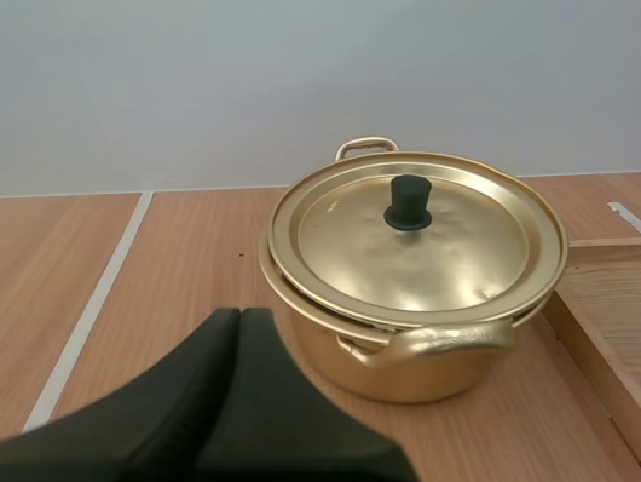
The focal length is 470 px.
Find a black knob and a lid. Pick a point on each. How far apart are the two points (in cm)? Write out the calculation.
Black knob: at (406, 214), depth ≈ 26.8 cm
Lid: at (400, 239), depth ≈ 26.4 cm
Offset in the image plane ≈ 1.4 cm
Depth offset = 26.8 - 26.4 = 0.4 cm
Straight-line distance = √(offset in the image plane² + depth offset²) = √(1.4² + 0.4²) = 1.5 cm
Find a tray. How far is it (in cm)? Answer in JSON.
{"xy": [607, 311], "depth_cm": 30.4}
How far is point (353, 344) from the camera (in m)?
0.227
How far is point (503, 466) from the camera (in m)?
0.229
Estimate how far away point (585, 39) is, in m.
0.417
